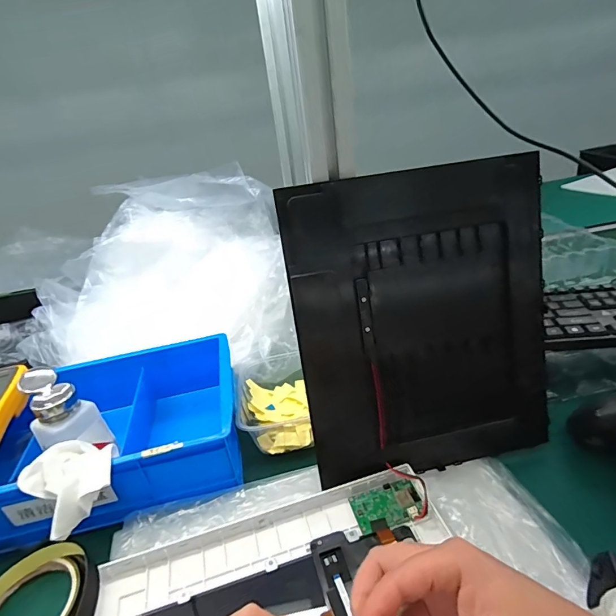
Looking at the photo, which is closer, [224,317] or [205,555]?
[205,555]

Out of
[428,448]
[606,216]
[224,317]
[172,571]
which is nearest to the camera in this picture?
[172,571]

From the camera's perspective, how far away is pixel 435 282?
37.9 centimetres

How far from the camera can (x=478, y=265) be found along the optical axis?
0.379m

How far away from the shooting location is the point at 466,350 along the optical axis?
1.310 feet

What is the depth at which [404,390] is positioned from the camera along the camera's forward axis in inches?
15.66

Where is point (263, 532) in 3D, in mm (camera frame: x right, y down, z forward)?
(-41, 209, 382)

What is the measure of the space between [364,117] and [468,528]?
69.3cm

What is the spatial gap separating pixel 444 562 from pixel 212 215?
2.360 ft

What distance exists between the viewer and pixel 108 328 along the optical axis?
673 millimetres

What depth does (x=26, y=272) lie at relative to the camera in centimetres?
108.1

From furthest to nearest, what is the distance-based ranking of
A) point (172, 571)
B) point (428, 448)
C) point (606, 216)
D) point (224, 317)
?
point (606, 216) > point (224, 317) > point (428, 448) > point (172, 571)

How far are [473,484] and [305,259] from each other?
10.65 inches

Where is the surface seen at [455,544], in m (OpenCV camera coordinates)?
(0.074, 0.118, 0.205)

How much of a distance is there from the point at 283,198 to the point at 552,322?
363 mm

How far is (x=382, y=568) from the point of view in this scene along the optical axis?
21.7 cm

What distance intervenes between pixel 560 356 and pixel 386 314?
26.2cm

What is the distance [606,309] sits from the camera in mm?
511

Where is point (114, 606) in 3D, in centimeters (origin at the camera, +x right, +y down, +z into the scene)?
(-16.2, 25.0, 34.3)

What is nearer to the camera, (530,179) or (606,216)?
(530,179)

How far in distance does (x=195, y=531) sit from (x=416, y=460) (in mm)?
227

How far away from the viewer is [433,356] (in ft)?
1.298
